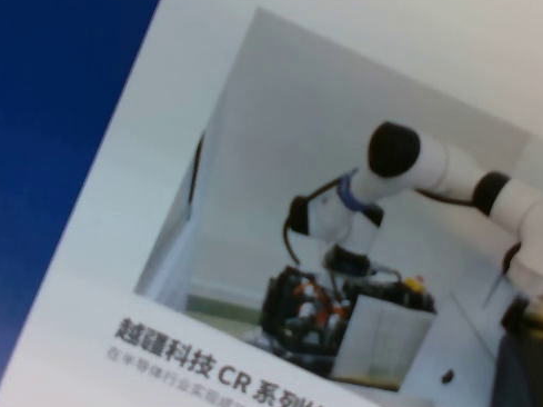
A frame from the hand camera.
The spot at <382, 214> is 0.0 inches above the table.
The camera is 4.9 inches above the table.
